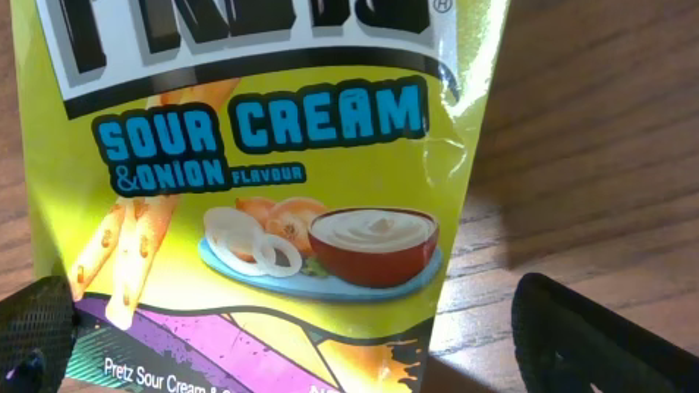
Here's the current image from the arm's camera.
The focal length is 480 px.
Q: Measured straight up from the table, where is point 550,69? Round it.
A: 0 inches.
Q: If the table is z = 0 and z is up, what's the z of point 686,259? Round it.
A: 0 inches.
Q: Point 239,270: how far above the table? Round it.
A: 1 inch.
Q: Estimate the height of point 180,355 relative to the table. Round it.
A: 1 inch.
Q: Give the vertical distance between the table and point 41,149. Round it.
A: 1 inch.
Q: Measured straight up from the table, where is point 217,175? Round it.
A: 1 inch.
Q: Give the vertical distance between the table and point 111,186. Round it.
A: 1 inch.
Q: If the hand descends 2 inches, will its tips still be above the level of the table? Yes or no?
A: No.
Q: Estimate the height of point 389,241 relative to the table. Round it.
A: 1 inch.
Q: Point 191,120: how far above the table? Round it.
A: 1 inch.
